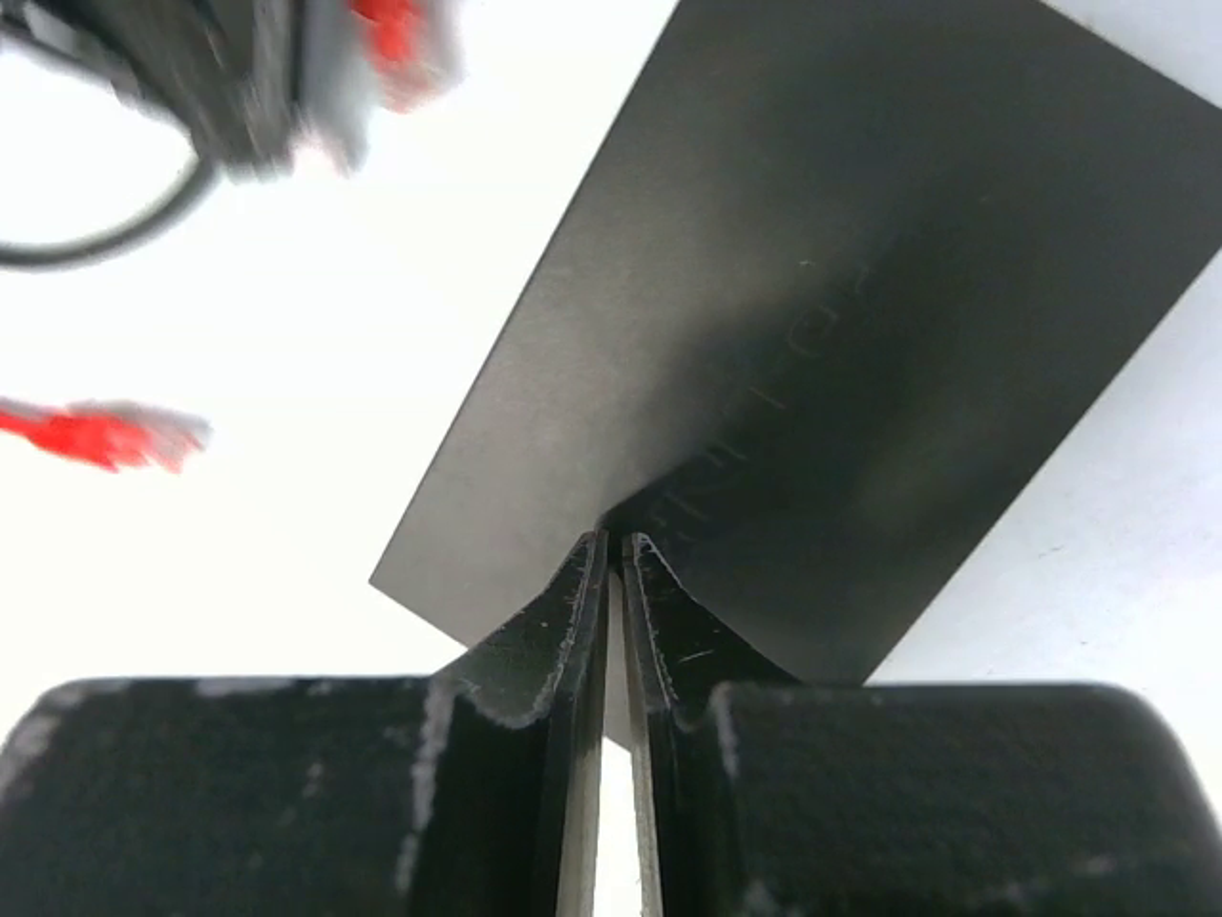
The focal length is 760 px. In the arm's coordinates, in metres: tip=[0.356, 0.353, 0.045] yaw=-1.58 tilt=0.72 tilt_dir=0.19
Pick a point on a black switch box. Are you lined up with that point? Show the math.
Black switch box: at (860, 323)
Where the gripper would land if it went straight down: (630, 524)
Offset right in the picture ≈ 0.047 m
Offset up in the picture ≈ 0.042 m
Picture right, in the arm's axes = (cos(yaw), sin(yaw)) = (cos(-1.58), sin(-1.58)) = (-0.009, -1.000)
Picture up, in the arm's axes = (-sin(yaw), cos(yaw)) = (1.000, -0.009)
Move = offset right × picture right + offset up × picture up = 0.047 × (-0.009, -1.000) + 0.042 × (1.000, -0.009) = (0.042, -0.047) m
Goal = tip + move = (0.356, 0.353) + (0.042, -0.047) = (0.398, 0.306) m
Distance to move = √(0.042² + (-0.047)²) = 0.063 m
Lined up (within 0.02 m)? 0.063 ≥ 0.02, so no
